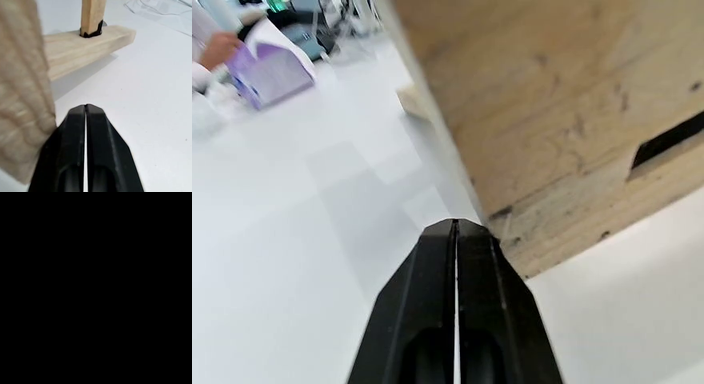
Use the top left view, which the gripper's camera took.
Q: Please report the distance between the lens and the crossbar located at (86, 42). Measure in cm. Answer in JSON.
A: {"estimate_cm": 17.4}
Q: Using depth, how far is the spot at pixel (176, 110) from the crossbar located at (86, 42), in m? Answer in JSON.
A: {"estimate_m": 0.156}
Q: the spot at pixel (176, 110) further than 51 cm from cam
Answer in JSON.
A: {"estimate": false}
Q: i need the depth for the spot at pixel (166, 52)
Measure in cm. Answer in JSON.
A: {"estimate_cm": 29.9}
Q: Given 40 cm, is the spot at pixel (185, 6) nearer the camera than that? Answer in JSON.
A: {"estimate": false}
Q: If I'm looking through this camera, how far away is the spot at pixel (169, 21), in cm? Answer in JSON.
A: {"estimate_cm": 41.1}
